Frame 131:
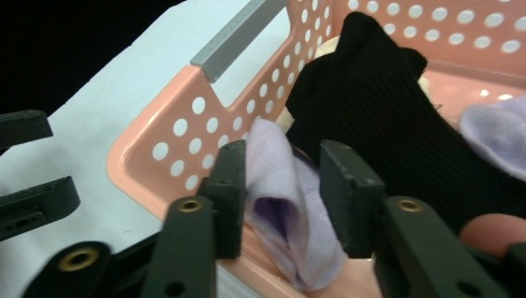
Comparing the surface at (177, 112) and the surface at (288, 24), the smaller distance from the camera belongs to the surface at (177, 112).
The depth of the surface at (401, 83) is 14.7 cm.
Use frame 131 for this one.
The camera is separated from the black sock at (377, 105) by 14.7 cm.
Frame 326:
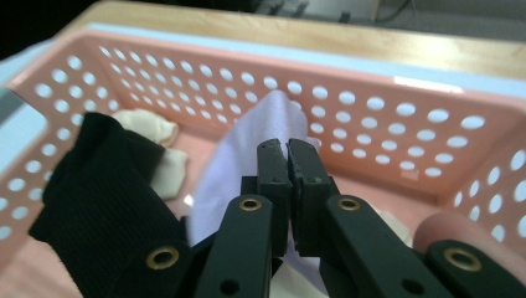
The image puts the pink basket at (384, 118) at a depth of 14.6 cm.
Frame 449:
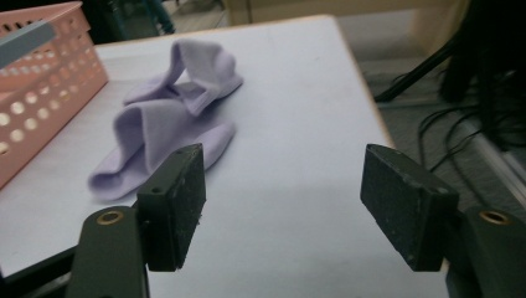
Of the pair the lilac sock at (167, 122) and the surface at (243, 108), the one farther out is the surface at (243, 108).
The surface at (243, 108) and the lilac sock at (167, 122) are 6.8 cm apart.
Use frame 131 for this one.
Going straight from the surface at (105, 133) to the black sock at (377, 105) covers 23.1 cm.
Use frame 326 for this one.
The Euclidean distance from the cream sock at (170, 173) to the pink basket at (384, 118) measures 14.9 cm.
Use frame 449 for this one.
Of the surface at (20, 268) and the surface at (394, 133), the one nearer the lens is the surface at (20, 268).
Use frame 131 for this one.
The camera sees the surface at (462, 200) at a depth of 11.9 cm.
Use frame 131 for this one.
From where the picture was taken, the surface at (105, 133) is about 24.8 cm away.
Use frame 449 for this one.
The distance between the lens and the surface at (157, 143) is 19.3 cm.
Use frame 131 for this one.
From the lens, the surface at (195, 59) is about 13.4 cm away.
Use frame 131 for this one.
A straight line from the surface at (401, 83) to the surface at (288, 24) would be 16.3 cm long.
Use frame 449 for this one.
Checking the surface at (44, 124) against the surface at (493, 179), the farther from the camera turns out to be the surface at (493, 179).
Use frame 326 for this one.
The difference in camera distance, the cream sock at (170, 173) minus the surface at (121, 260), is 4.7 cm.
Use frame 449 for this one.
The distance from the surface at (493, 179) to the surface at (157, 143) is 109.5 cm.
